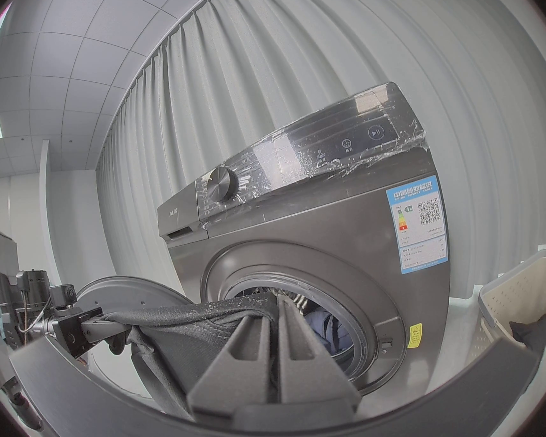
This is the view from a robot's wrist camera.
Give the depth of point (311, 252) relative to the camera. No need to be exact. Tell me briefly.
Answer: Around 24 centimetres.
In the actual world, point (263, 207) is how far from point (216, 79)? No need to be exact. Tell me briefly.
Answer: Close to 116 centimetres.
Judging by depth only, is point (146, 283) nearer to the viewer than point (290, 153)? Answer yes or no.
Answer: no
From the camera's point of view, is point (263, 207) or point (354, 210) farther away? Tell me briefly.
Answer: Point (263, 207) is the more distant one.
